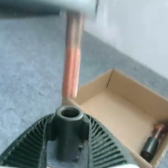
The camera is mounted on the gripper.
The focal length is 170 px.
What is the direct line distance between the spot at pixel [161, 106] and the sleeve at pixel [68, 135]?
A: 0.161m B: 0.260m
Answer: B
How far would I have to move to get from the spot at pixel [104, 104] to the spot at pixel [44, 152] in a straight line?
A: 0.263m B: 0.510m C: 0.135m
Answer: A
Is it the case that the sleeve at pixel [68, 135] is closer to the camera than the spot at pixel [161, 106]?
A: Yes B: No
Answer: A
